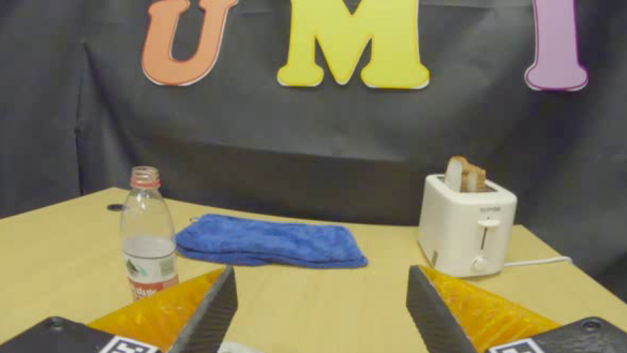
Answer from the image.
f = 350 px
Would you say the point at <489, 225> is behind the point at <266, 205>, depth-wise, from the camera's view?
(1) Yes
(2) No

2

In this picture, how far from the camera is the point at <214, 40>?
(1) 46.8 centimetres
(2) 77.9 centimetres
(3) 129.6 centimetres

2

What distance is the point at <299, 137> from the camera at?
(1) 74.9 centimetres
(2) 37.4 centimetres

1

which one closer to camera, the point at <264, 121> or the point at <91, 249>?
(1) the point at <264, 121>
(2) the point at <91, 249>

2

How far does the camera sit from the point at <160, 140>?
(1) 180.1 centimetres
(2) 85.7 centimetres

2

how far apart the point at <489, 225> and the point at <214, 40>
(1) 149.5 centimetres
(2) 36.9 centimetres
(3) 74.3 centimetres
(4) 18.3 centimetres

3

